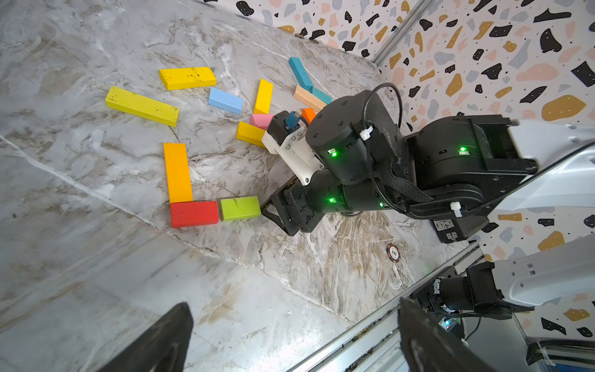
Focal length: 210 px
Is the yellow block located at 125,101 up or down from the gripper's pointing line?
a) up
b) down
a
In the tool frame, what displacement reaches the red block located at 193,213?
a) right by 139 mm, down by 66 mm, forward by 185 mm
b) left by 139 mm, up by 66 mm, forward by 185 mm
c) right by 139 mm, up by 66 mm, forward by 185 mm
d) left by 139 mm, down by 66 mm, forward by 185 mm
d
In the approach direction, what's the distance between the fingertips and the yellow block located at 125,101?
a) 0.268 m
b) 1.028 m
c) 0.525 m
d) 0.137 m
a
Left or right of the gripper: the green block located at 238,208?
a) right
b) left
b
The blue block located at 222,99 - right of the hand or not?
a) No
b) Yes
a
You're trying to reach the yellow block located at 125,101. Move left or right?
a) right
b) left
b
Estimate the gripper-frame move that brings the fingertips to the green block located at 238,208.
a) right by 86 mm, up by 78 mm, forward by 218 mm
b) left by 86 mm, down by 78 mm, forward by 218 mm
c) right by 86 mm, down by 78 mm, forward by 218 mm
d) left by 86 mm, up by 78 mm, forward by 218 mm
b
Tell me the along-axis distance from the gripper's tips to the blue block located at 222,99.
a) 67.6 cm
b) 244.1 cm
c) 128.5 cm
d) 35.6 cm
d
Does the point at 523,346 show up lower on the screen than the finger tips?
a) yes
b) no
a
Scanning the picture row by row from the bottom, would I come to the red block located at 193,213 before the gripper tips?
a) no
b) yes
a
